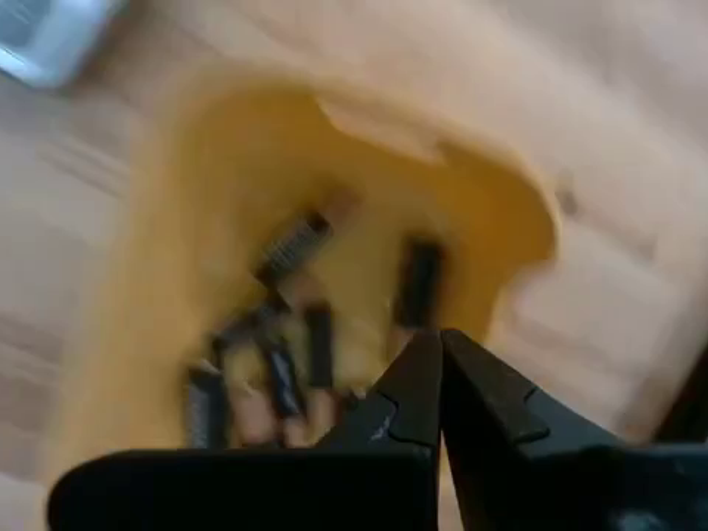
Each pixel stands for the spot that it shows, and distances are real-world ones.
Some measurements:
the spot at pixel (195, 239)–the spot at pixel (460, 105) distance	0.103 m
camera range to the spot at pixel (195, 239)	0.165 m
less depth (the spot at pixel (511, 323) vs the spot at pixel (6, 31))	the spot at pixel (6, 31)
